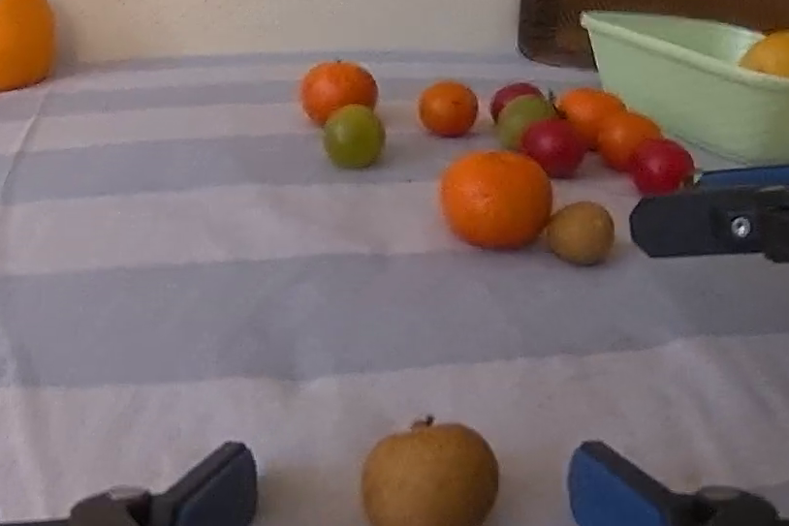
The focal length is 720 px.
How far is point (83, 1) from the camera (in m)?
0.500
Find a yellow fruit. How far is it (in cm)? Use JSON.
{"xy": [784, 53], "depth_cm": 41.4}
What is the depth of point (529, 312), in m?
0.232
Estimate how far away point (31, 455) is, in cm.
16.1
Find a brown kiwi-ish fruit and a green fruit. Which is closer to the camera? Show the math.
Brown kiwi-ish fruit: at (429, 481), depth: about 14.1 cm
Green fruit: at (354, 132), depth: about 31.0 cm
Depths: 14.1 < 31.0
Closer to the camera: brown kiwi-ish fruit
